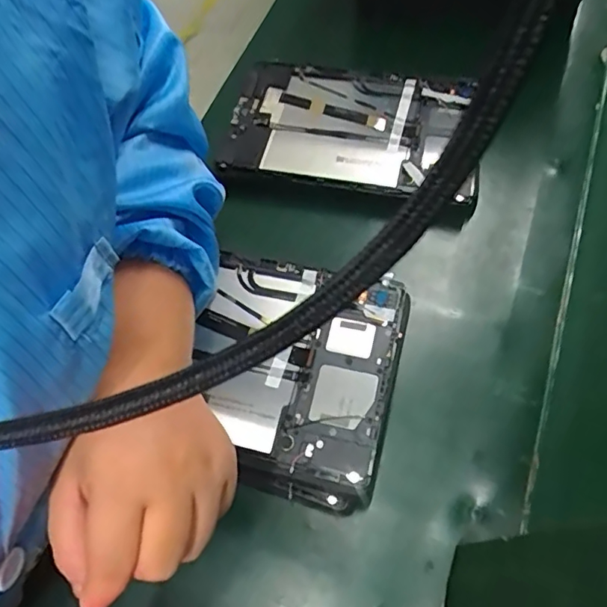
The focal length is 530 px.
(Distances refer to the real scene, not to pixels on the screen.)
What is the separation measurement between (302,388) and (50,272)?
0.205 meters

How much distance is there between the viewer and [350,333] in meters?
0.379

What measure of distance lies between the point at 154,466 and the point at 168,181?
0.165 m

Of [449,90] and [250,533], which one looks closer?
[250,533]

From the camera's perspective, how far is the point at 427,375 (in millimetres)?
419

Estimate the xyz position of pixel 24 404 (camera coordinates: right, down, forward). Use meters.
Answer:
(-0.102, 0.037, 0.193)

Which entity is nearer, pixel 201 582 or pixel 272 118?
pixel 201 582

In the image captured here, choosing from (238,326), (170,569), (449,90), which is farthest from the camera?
(449,90)

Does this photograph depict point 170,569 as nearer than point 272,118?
Yes

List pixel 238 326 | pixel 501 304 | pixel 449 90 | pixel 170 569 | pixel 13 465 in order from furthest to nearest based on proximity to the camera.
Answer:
pixel 449 90, pixel 501 304, pixel 238 326, pixel 170 569, pixel 13 465

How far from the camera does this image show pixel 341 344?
0.379 meters

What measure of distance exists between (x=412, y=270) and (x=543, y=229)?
4.87 inches

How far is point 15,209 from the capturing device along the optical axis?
17.9 centimetres

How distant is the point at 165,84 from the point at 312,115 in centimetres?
23.3

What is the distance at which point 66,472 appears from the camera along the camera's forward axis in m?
0.233

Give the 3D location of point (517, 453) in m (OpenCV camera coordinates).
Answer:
(0.153, 0.107, 0.378)

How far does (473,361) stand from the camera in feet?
1.348

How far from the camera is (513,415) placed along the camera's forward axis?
39.1 centimetres

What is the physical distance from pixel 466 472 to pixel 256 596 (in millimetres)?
170

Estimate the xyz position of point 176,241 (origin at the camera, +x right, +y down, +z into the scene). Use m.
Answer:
(-0.069, -0.034, 0.285)

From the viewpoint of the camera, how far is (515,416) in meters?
0.391

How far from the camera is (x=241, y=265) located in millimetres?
410

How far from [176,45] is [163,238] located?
11.9cm
